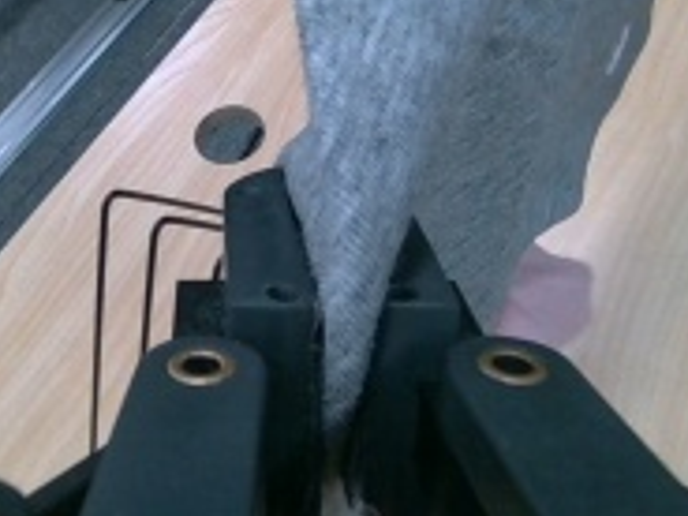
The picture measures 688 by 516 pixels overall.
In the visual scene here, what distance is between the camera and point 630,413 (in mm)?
445

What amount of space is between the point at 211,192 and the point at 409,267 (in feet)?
1.464

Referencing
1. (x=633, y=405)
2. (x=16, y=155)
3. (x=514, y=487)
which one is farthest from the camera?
(x=16, y=155)

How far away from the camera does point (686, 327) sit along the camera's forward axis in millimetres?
466

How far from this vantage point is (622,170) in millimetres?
515

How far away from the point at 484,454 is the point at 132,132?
0.517 metres

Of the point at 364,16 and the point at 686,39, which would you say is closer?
the point at 364,16

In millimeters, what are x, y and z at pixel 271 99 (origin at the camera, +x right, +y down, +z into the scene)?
(-52, -111, 557)

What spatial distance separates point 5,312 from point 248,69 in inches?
9.37

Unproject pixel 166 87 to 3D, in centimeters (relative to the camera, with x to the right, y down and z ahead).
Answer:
(-12.9, -12.3, 56.7)

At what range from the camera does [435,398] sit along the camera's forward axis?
8.3 cm

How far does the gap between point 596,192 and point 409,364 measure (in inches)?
17.69

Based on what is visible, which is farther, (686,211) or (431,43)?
(686,211)

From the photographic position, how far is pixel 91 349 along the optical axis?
0.477 metres

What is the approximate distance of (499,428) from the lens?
0.227 feet

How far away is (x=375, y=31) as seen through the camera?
0.078 meters

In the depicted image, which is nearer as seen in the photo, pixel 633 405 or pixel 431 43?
pixel 431 43

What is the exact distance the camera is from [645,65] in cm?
55.2

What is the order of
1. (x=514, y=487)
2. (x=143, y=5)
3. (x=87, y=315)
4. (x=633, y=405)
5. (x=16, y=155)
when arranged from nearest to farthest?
(x=514, y=487) → (x=633, y=405) → (x=87, y=315) → (x=16, y=155) → (x=143, y=5)

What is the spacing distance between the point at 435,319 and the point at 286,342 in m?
0.015

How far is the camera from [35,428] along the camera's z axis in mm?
456

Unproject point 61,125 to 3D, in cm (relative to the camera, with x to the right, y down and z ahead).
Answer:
(-47.6, -22.3, 130.2)
